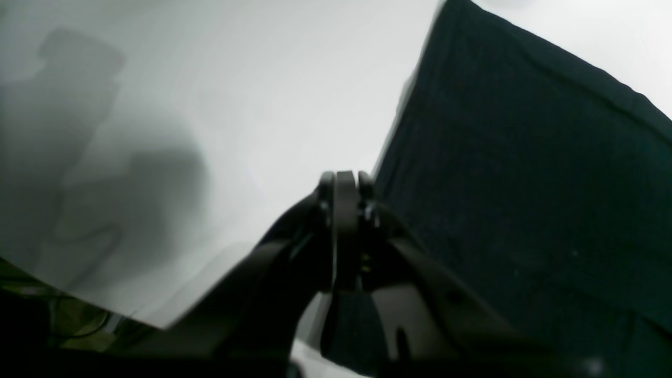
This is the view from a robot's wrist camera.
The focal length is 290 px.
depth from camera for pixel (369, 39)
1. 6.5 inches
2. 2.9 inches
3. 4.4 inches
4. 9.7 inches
4.

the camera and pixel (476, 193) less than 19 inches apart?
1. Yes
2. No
1.

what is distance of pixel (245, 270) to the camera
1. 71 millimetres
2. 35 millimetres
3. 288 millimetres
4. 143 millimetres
1.

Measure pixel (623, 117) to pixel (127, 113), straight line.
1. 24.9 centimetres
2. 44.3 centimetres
2.

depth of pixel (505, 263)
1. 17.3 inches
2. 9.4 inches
2.

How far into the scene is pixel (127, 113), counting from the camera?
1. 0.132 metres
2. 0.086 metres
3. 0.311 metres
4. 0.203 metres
4.

